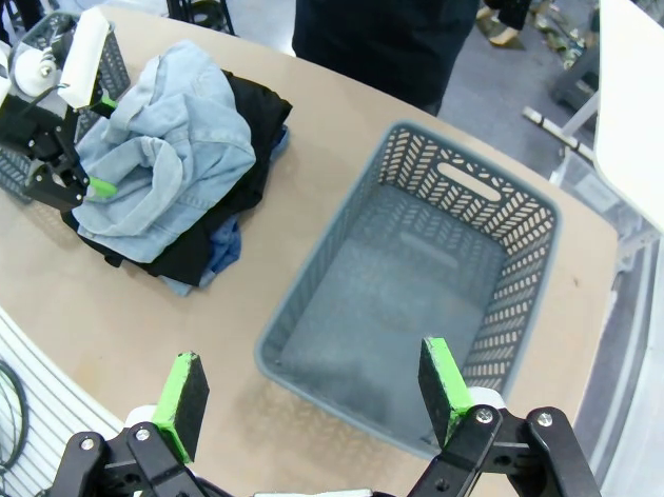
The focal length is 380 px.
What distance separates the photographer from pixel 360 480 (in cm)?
38.3

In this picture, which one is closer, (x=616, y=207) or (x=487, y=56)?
(x=616, y=207)

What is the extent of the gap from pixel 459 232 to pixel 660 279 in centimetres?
175.2

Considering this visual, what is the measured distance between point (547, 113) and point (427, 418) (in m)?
2.007

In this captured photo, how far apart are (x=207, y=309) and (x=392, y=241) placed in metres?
0.244

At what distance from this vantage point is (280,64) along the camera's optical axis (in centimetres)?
58.4

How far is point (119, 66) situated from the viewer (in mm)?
506

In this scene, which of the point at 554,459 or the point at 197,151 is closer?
the point at 554,459

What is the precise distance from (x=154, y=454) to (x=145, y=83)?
0.480m

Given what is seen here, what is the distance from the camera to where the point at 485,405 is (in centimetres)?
9.4

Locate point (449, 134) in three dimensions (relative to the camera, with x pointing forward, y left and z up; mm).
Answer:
(556, -181, 177)

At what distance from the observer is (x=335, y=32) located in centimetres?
61.2

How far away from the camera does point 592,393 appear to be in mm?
1288

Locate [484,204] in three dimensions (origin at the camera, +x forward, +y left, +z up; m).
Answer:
(0.446, -0.187, 0.054)

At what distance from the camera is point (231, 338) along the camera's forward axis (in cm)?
43.0

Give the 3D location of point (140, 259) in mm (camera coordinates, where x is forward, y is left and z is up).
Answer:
(365, 199, -11)

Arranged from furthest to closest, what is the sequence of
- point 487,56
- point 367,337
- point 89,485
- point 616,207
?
point 487,56, point 616,207, point 367,337, point 89,485

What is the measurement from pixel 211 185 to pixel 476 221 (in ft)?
1.089

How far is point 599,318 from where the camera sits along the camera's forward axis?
1.542 feet

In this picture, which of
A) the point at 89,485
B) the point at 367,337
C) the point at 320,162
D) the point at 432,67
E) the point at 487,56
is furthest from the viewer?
the point at 487,56

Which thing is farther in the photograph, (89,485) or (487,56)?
(487,56)

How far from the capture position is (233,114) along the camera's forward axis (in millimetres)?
395

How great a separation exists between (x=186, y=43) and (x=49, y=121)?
0.272 meters
